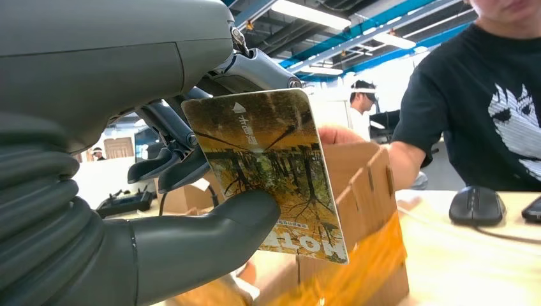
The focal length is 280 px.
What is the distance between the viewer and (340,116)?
711 millimetres
